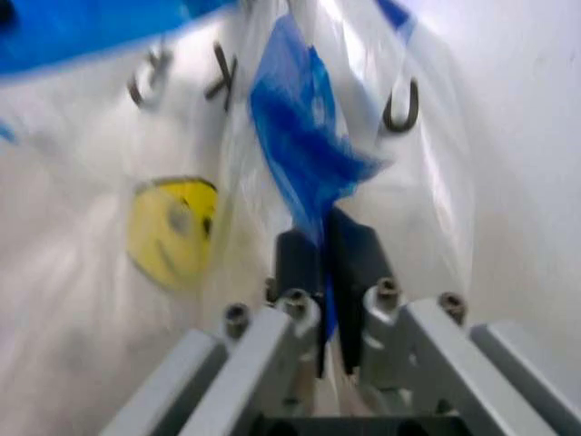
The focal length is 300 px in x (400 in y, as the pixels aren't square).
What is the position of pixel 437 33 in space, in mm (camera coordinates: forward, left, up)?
(243, -127, 115)

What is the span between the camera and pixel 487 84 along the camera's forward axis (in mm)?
243

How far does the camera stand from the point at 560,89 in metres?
0.23

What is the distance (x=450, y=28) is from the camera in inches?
9.45

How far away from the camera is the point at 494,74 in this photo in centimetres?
23.9

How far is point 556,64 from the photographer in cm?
22.5

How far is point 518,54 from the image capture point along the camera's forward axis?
0.756ft

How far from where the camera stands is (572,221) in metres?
0.23

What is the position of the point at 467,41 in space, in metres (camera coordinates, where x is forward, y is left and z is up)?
(0.239, -0.150, 0.109)

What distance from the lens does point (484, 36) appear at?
0.770 feet

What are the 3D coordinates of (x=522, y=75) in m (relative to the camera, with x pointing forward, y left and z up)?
(0.233, -0.190, 0.085)

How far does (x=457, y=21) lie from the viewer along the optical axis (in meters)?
0.24
